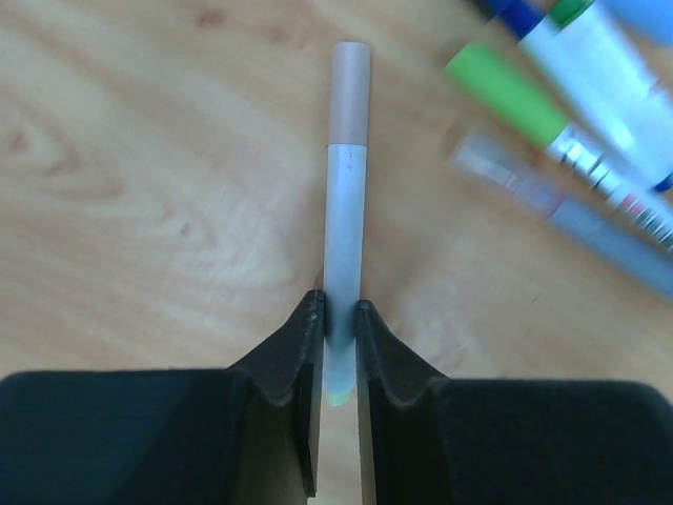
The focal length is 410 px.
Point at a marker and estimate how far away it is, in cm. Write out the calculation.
Pixel: (480, 157)
Edge pixels: (561, 230), (579, 201)
Apparent size = sqrt((579 - 561)^2 + (230 - 201)^2) = 34 px
Real size ≈ 1.1 cm
Distance from the camera = focal length * real size / apparent size = 410 * 1.1 / 34 = 13.3 cm
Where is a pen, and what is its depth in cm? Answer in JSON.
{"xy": [351, 57], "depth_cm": 12.5}
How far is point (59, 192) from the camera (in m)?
0.142
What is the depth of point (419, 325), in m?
0.155
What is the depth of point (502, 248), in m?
0.148
